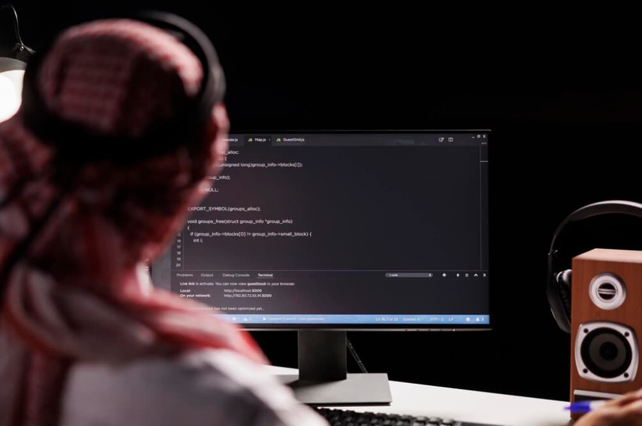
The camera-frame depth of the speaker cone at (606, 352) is 5.6 feet.
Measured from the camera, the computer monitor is 6.0 feet away.
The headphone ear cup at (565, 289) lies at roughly 5.9 feet from the camera.
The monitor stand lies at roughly 6.2 feet from the camera.
